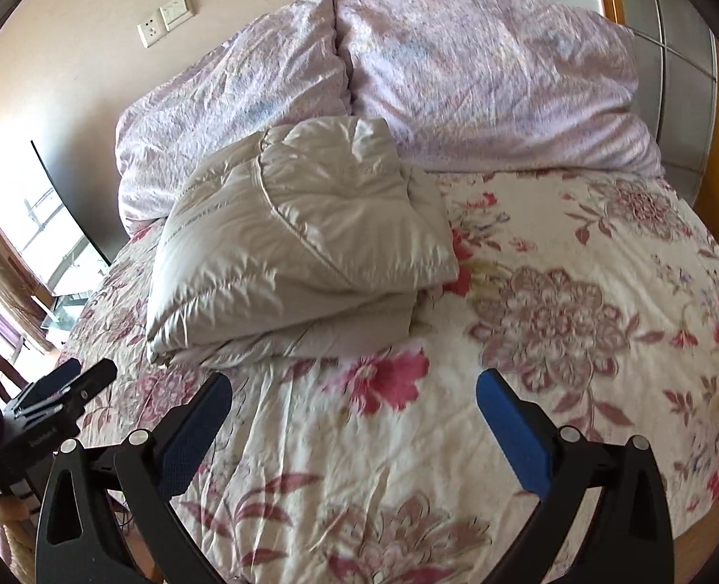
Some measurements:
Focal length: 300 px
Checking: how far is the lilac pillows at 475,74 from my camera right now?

0.310 meters

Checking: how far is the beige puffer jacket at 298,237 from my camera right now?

0.188 meters

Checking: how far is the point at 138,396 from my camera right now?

0.254 meters

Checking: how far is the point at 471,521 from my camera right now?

0.135 meters

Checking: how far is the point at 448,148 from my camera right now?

0.389 meters

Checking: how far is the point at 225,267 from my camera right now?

0.181 meters

